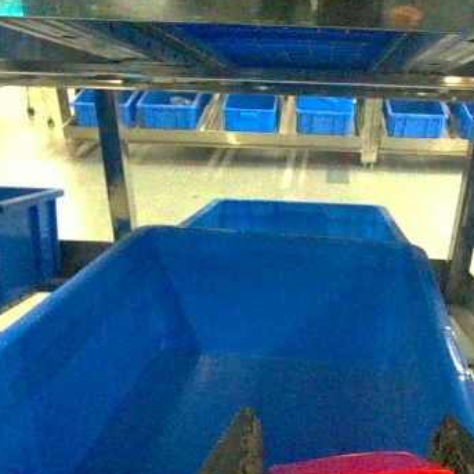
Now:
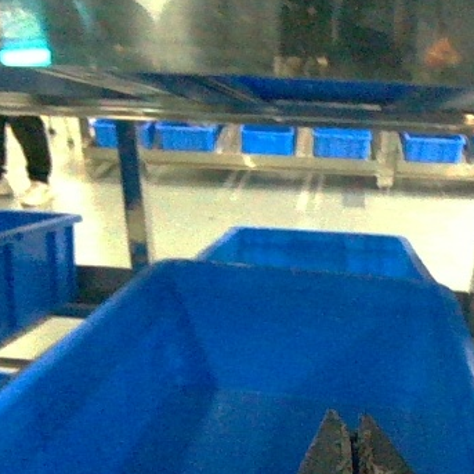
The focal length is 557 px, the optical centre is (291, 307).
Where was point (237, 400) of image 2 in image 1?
[219, 362]
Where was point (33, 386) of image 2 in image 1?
[21, 338]
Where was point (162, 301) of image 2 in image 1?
[144, 266]
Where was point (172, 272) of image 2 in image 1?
[153, 238]
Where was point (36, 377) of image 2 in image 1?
[23, 331]
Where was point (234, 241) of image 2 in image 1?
[215, 211]
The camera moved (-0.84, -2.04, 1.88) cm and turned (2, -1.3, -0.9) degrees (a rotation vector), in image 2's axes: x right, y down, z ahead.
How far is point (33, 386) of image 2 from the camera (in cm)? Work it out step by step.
In image 1: (21, 338)
Lens distortion: small
With the camera's turn undone = (21, 338) rotated by (-2, 1.3, 0.9) degrees = (35, 353)
Disparity in y = 353 - 386 = -33 px
Pixels from centre = 353 - 307 = 46 px
Depth = (focal length * move down - pixels from centre * move ahead) / disparity = (557 * (-2.04) - 46 * 1.88) / (-33) = (-1136.28 - 86.48) / (-33) = -1222.76 / (-33) = 37.1 cm
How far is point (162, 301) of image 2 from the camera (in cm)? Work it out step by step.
In image 1: (144, 266)
Lens distortion: small
With the camera's turn undone = (144, 266) rotated by (-2, 1.3, 0.9) degrees = (158, 283)
Disparity in y = 283 - 301 = -18 px
Pixels from centre = 283 - 307 = -24 px
Depth = (focal length * move down - pixels from centre * move ahead) / disparity = (557 * (-2.04) - (-24) * 1.88) / (-18) = (-1136.28 - (-45.12)) / (-18) = -1091.16 / (-18) = 60.6 cm
